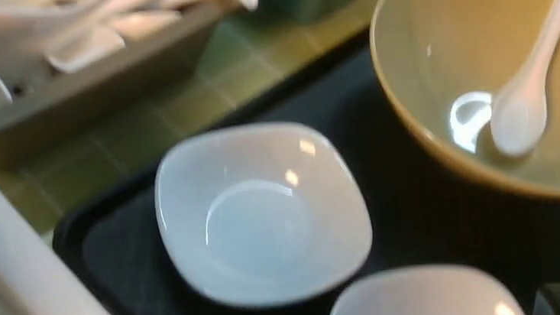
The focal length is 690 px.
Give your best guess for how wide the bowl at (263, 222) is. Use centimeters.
I'd say 12.5 centimeters.
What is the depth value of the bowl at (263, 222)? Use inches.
Its depth is about 17.3 inches.
